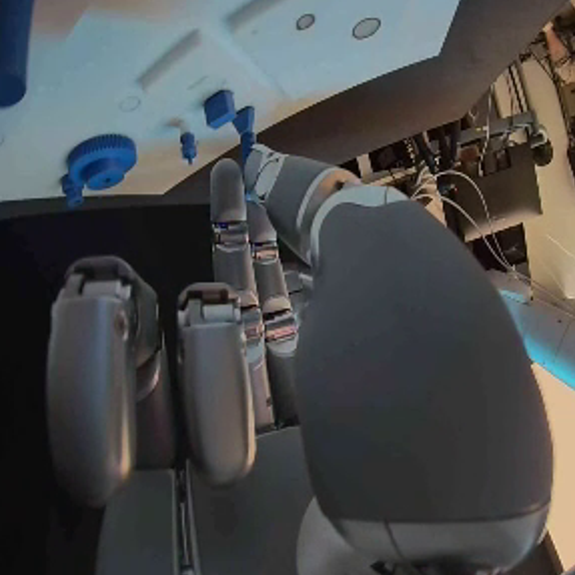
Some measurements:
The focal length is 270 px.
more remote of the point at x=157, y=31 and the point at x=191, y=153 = point at x=191, y=153
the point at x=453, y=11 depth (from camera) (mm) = 144
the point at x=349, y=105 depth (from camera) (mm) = 313
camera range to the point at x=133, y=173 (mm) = 263
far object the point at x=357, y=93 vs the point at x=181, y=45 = point at x=357, y=93
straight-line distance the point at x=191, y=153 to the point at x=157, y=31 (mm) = 105
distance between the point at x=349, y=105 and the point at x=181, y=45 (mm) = 249
